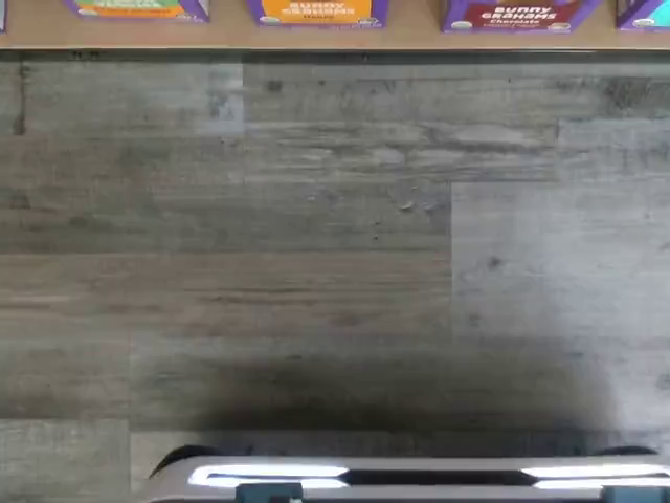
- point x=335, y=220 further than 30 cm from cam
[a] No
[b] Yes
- [b] Yes
